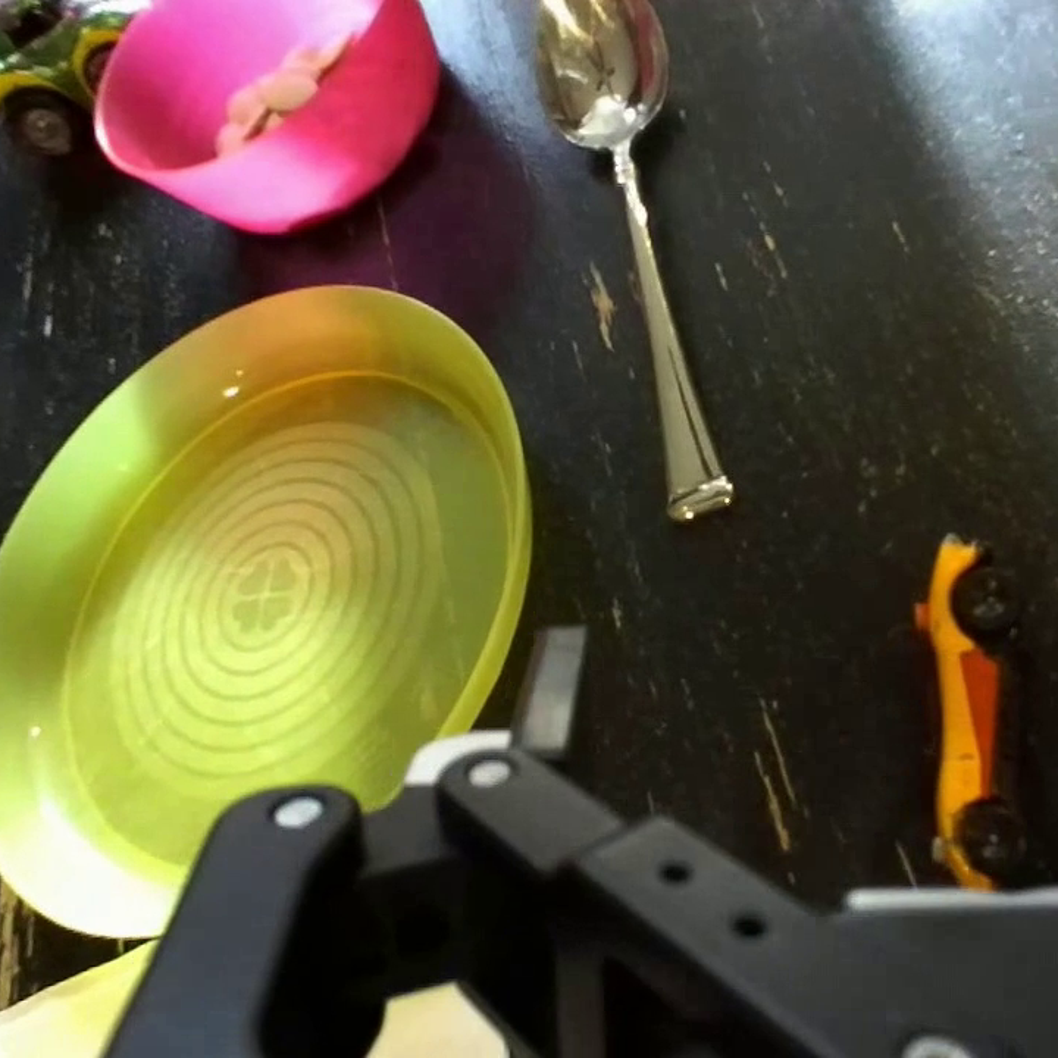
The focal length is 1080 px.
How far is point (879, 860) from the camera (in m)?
0.22
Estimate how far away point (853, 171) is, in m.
0.30
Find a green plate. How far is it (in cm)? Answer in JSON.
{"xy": [253, 592], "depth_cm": 31.8}
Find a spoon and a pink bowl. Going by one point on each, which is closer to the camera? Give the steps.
Spoon: pixel (606, 108), depth ≈ 32.4 cm
Pink bowl: pixel (200, 46), depth ≈ 39.7 cm
Depths: 32.4 < 39.7
Closer: spoon
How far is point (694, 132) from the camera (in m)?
0.33
